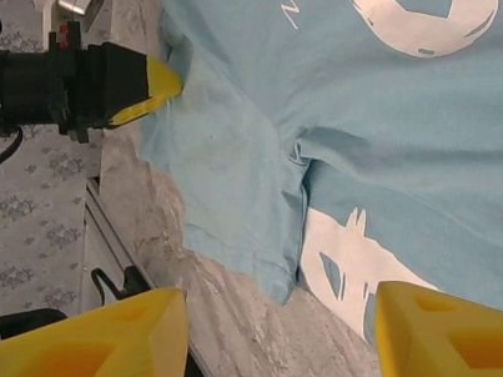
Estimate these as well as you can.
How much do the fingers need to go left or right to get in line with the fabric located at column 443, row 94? right: 72 mm
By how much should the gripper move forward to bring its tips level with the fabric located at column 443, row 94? 126 mm
